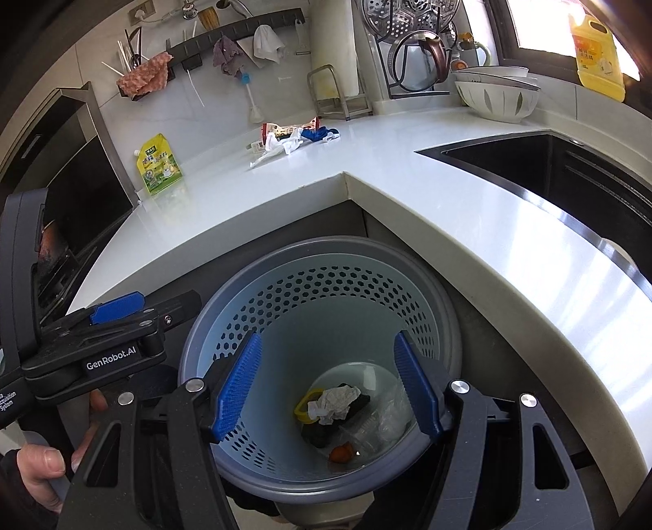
### Estimate the extra distance from the camera to the spot at column 438, row 232 compared with the spot at column 199, row 396. I need it in cm. Answer in JSON.
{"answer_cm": 8.3}

### If you stretched a string from the spot at column 138, row 226 straight to the spot at column 166, row 283, how long would it be? I need it in cm. Answer in JSON.
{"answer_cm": 25.2}

### Determine the distance from the spot at column 199, row 396 to the spot at column 212, row 269. I need it in cm. Answer in JSON.
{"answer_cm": 23.8}

### Which one is closer up, the spot at column 212, row 269 or the spot at column 124, row 231? Answer in JSON.
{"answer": "spot at column 212, row 269"}

### Give me the range from the camera to the spot at column 166, row 283. I need it in cm. Answer in JSON.
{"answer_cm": 26.1}

### What's the depth to the spot at column 417, row 97? I need it in cm. Answer in JSON.
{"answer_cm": 51.0}

### The spot at column 138, row 226 is how far from the camera? I need it in cm. Answer in JSON.
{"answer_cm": 39.4}

### Find the real distance, not the image one, between the spot at column 438, row 232 and the spot at column 124, row 231. I need it in cm. Answer in JSON.
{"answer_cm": 59.4}

